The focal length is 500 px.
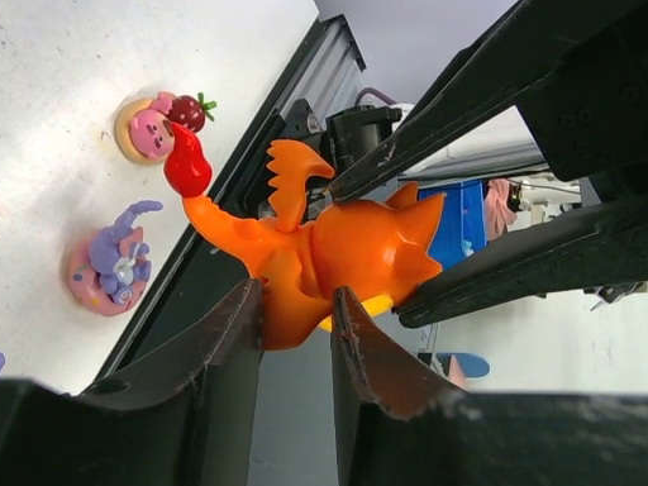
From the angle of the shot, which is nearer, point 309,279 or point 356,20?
point 309,279

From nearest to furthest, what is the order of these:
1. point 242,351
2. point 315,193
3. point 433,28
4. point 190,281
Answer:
point 242,351
point 190,281
point 315,193
point 433,28

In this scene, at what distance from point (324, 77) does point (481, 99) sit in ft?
1.966

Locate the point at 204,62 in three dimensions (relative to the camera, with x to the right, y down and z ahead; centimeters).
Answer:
(-11.7, -17.7, 48.1)

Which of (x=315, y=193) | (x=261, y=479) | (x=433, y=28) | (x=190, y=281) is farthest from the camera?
(x=433, y=28)

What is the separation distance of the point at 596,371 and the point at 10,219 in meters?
2.587

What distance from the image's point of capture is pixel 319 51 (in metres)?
0.685

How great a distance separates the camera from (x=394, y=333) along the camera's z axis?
802 millimetres

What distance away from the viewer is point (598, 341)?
244.5 centimetres

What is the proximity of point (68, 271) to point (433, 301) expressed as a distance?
11.13 inches

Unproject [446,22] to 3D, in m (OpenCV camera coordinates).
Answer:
(0.173, -0.314, 0.704)

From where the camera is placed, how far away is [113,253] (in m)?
0.319

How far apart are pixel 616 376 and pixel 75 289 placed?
8.354 feet

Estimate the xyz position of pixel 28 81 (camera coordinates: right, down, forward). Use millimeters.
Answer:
(-200, -109, 327)

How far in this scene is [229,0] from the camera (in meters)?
0.525

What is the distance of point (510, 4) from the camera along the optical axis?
663 mm

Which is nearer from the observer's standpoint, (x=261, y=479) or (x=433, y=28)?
(x=261, y=479)

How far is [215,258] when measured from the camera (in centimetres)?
47.1

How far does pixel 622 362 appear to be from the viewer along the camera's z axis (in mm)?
2331

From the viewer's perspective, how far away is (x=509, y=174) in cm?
80.7

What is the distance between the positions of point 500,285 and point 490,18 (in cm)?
66.0

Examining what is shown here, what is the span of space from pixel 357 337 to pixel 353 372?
0.71 inches

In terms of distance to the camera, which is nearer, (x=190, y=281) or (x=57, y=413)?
(x=57, y=413)
